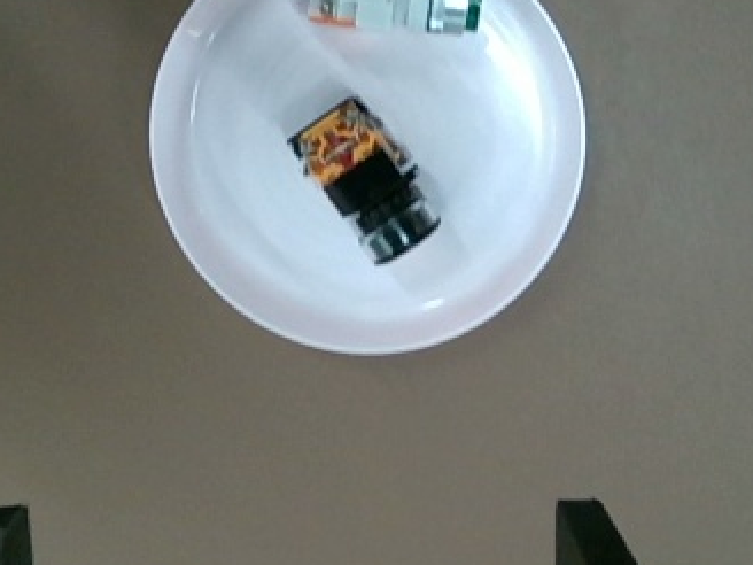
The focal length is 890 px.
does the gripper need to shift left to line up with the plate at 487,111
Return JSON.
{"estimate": false}
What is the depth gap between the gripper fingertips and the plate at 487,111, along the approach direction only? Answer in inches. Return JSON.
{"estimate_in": 8.9}
